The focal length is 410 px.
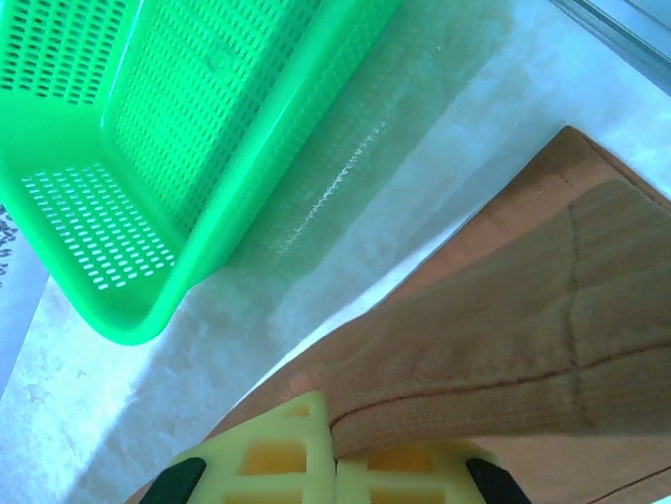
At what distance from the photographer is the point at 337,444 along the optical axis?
67 millimetres

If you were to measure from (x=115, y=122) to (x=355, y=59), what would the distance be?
263mm

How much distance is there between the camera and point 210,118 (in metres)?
0.334

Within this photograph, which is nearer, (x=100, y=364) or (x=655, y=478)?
(x=655, y=478)

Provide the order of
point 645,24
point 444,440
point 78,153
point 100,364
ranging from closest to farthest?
point 444,440 → point 645,24 → point 78,153 → point 100,364

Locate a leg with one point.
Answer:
[503,348]

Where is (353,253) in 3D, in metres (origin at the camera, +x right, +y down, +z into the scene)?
(0.013, -0.002, 0.298)

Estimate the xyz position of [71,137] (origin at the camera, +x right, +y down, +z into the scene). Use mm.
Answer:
(-243, -110, 376)

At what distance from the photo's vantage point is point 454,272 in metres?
0.262

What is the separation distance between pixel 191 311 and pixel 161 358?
8.1cm

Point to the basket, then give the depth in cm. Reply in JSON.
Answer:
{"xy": [127, 158], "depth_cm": 39.4}

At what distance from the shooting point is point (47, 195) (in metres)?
0.346

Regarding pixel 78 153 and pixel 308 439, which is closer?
pixel 308 439

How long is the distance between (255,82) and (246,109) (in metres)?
0.021

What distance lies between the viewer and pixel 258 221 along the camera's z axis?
336mm

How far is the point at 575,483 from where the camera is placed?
9.88 inches

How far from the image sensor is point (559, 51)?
215 millimetres

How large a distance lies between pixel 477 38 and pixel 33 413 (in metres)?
0.760

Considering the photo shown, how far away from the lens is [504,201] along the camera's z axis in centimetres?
24.1
